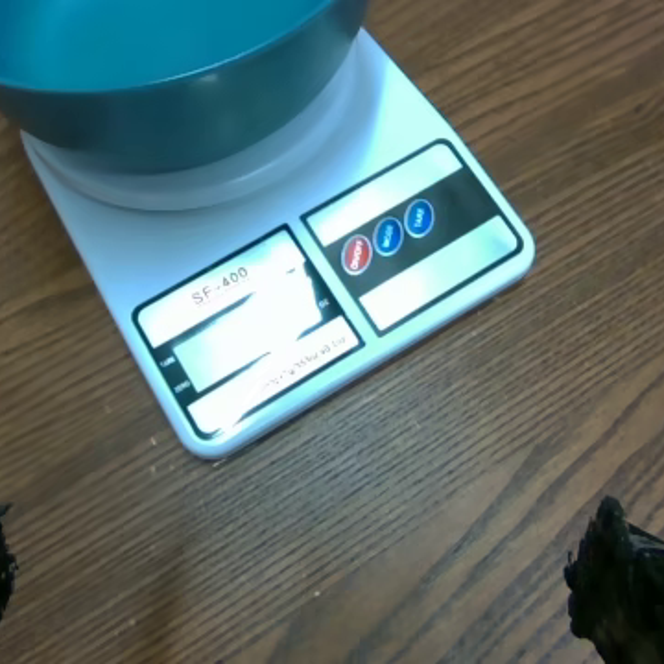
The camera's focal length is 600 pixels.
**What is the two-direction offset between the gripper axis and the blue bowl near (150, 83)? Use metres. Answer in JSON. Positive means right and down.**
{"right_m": -0.038, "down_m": -0.062}

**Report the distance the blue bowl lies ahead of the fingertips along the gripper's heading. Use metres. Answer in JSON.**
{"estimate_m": 0.094}

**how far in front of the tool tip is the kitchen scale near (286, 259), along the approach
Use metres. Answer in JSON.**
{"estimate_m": 0.143}

